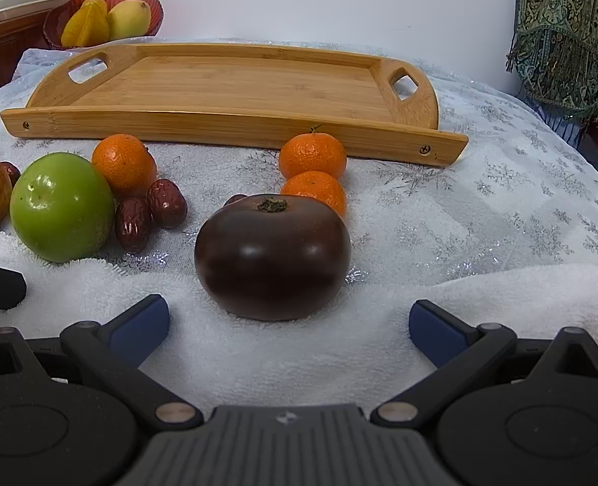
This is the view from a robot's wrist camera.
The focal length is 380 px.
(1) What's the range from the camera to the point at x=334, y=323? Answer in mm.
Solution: about 151 mm
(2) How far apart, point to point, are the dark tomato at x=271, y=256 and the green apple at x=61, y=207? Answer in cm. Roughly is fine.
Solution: about 10 cm
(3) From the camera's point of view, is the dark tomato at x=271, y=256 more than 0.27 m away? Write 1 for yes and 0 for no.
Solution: 0
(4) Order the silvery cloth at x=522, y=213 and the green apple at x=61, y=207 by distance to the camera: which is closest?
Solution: the green apple
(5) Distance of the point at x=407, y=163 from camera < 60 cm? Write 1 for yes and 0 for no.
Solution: 1
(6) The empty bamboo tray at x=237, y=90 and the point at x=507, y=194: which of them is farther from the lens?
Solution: the empty bamboo tray at x=237, y=90
